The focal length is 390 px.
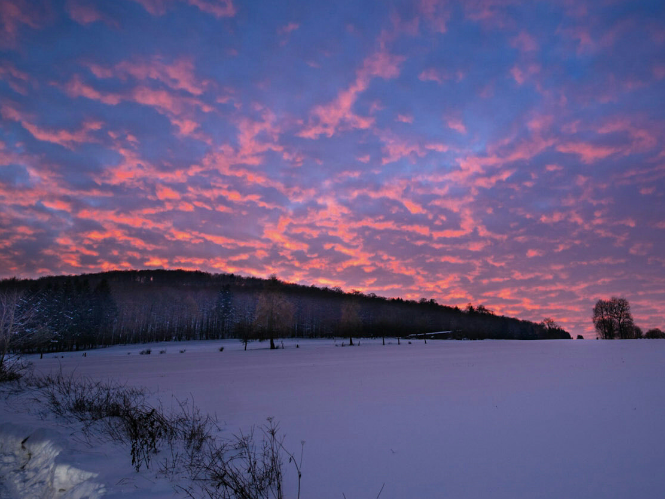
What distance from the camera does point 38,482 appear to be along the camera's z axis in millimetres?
8720

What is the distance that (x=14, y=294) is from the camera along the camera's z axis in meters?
35.8

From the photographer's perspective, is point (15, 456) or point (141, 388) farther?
point (141, 388)

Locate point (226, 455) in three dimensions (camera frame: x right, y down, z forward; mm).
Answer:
(-1977, 4627, 9446)

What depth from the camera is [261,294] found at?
3107 inches

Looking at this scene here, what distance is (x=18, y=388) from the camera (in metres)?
24.4

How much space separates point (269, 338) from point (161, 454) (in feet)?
230

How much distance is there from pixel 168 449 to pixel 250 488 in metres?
4.39

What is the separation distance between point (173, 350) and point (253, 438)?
66.0 meters

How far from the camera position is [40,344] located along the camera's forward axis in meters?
79.7

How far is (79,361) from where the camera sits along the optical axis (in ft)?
182

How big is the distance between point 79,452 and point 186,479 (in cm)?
308

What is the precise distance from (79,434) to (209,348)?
6657cm

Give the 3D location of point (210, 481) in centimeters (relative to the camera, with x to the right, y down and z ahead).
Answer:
(-182, 406, 742)

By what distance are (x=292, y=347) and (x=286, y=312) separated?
6492mm

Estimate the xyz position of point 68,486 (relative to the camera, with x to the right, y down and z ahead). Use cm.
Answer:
(-405, 405, 793)

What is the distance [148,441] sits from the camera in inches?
383

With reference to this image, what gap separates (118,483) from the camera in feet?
24.4

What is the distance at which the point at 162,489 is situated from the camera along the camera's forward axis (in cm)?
720
